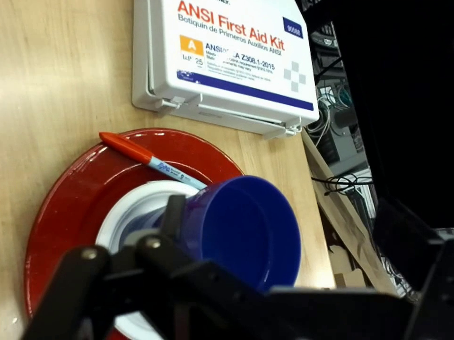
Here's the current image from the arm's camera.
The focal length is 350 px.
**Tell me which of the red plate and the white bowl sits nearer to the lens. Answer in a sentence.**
The red plate is closer.

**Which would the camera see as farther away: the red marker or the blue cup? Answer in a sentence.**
That's the red marker.

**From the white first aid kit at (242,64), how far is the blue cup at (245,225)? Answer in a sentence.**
That's roughly 18.5 centimetres.

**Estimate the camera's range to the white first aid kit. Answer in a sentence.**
The camera is 36.8 centimetres from the white first aid kit.

